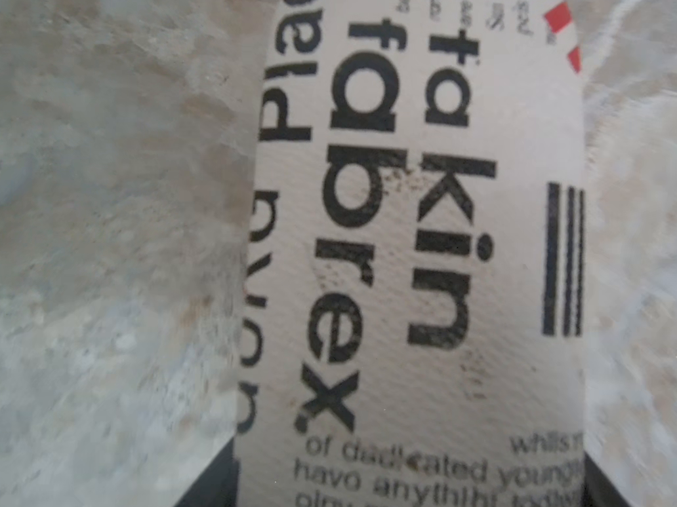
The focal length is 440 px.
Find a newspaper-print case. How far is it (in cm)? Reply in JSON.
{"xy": [414, 223], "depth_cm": 6.2}
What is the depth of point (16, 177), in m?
0.128
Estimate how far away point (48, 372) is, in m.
0.129
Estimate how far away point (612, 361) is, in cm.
16.8
